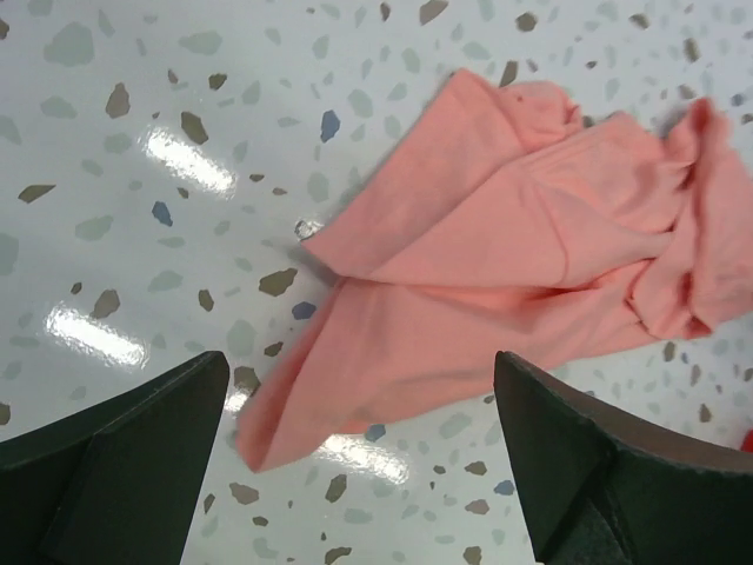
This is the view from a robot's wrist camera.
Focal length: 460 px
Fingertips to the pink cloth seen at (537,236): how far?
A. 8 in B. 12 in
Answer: A
